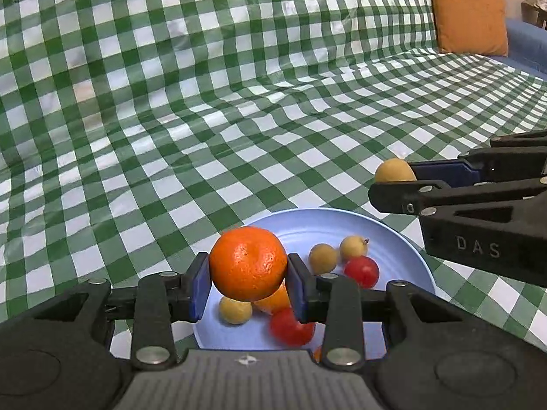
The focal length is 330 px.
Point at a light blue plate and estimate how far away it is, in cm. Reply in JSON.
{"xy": [298, 228], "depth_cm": 31.9}
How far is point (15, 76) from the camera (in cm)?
39.3
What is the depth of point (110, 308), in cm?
8.8
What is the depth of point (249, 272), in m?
0.137
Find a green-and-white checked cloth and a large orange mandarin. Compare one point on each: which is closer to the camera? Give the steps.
Green-and-white checked cloth: pixel (136, 79), depth ≈ 51.3 cm
Large orange mandarin: pixel (248, 260), depth ≈ 13.9 cm
Compare the depths: 13.9 < 51.3
Closer: large orange mandarin
